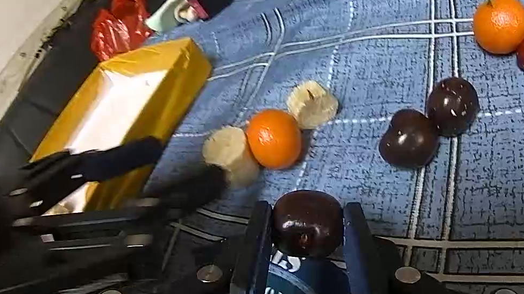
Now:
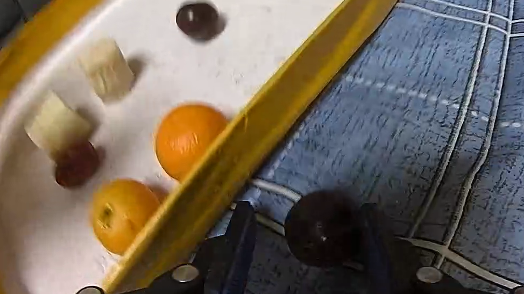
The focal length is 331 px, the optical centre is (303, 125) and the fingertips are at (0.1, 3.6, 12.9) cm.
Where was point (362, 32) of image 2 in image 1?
[175, 109]
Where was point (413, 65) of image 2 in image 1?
[204, 114]
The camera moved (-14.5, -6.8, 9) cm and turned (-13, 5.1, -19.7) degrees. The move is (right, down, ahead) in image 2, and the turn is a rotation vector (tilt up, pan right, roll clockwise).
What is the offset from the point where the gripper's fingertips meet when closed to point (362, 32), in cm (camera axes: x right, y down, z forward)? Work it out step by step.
Same point in image 1: (175, 109)
Lens distortion: small
With the camera's turn undone = (175, 109) rotated by (13, -5.1, 19.7) degrees = (160, -22)
Disparity in x = 160 − 362 = -202 px
Pixels from centre = 160 − 303 = -143 px
Depth = (focal length × move right − pixels from centre × move ahead) ÷ disparity = (331 × (-14.5) − (-143) × 9) ÷ (-202) = (-4799.5 − (-1287)) ÷ (-202) = -3512.5 ÷ (-202) = 17.4 cm
Right of the camera ≈ 3.3 cm
Down from the camera ≈ -5.1 cm
From the fingertips = (right, down, depth) − fingertips = (3.3, -5.1, 17.4) − (0.1, 3.6, 12.9) = (3.2, -8.7, 4.5) cm
Would closing now pinch that exact spot? no
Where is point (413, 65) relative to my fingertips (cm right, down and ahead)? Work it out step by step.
Same point in image 1: (204, 114)
Lens distortion: small
With the camera's turn undone = (204, 114) rotated by (13, -5.1, 19.7) degrees = (190, -5)
Disparity in x = 190 − 413 = -223 px
Pixels from centre = 190 − 303 = -113 px
Depth = (focal length × move right − pixels from centre × move ahead) ÷ disparity = (331 × (-14.5) − (-113) × 9) ÷ (-223) = (-4799.5 − (-1017)) ÷ (-223) = -3782.5 ÷ (-223) = 17.0 cm
Right of the camera ≈ 6.0 cm
Down from the camera ≈ -3.2 cm
From the fingertips = (right, down, depth) − fingertips = (6.0, -3.2, 17.0) − (0.1, 3.6, 12.9) = (5.9, -6.8, 4.1) cm
Would closing now pinch that exact spot? no
